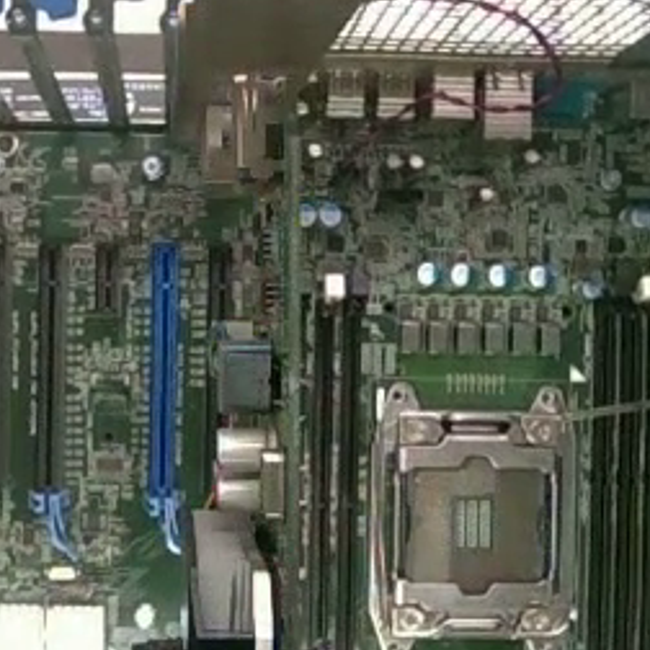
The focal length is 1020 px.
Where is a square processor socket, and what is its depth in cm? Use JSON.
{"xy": [475, 493], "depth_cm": 37.4}
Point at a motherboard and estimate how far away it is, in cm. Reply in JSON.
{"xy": [434, 331], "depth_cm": 37.1}
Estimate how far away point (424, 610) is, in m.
0.373
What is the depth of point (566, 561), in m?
0.376
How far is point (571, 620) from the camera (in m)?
0.375
